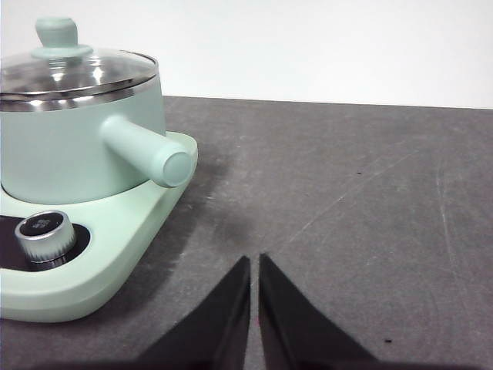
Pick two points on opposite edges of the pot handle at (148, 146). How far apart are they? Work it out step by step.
True span ≈ 2.8 cm
Opposite edges: (136, 168), (156, 133)
Span in the image = sqrt((156 - 136)^2 + (168 - 133)^2) = 40 px
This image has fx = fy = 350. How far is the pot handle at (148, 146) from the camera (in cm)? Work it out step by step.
Depth = focal length * true span / span in the image = 350 * 2.8 / 40 = 24.5 cm
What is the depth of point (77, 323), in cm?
25.4
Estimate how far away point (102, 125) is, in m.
0.268
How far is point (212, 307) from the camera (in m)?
0.086
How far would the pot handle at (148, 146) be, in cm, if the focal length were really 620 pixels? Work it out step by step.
Depth = focal length * true span / span in the image = 620 * 2.8 / 40 = 43.4 cm
